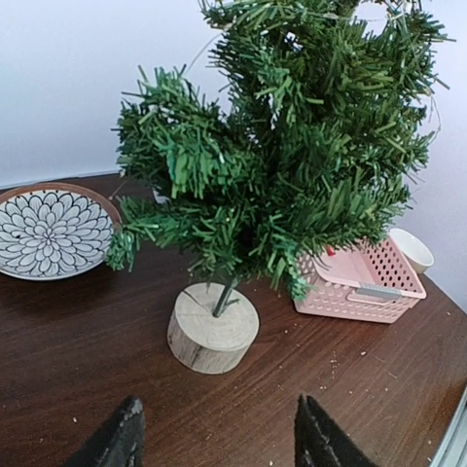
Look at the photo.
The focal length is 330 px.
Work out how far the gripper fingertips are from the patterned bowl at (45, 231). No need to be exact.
41 cm.
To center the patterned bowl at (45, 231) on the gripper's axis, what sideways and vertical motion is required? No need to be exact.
Left 25 cm, down 7 cm.
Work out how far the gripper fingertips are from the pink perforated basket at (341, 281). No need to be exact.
34 cm.
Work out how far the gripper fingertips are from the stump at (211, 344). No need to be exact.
22 cm.
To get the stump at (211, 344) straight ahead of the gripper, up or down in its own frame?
Down.
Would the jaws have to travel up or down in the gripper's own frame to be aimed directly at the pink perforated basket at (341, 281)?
Down.
